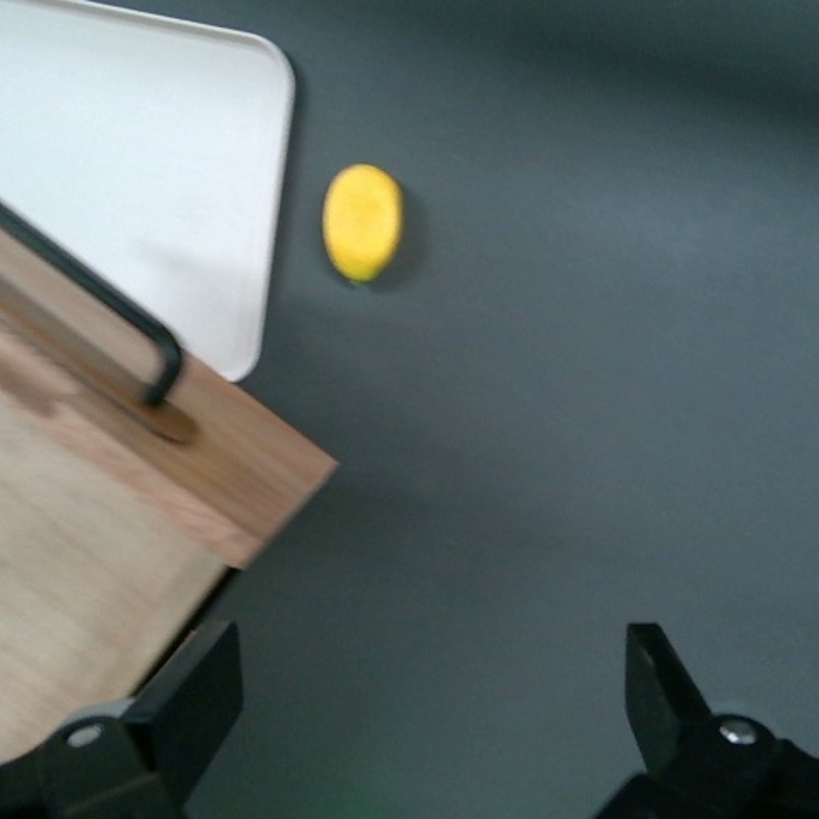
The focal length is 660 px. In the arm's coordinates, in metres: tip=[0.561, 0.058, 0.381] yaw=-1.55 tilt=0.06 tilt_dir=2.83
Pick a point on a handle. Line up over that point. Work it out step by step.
Handle: at (82, 275)
Going straight down, the gripper lands at: (466, 387)
Error right in the picture ≈ -0.128 m
Error up in the picture ≈ 0.088 m
Picture right, in the arm's axes = (cos(yaw), sin(yaw)) = (cos(-1.55), sin(-1.55)) = (0.021, -1.000)
Picture up, in the arm's axes = (-sin(yaw), cos(yaw)) = (1.000, 0.021)
Move = error right * picture right + error up * picture up = -0.128 * (0.021, -1.000) + 0.088 * (1.000, 0.021) = (0.085, 0.130) m
Target = tip + move = (0.561, 0.058) + (0.085, 0.130) = (0.646, 0.188) m
Length of the move = sqrt(0.085^2 + 0.130^2) = 0.155 m
Lined up before the move (within 0.02 m)? 0.155 >= 0.02, so no
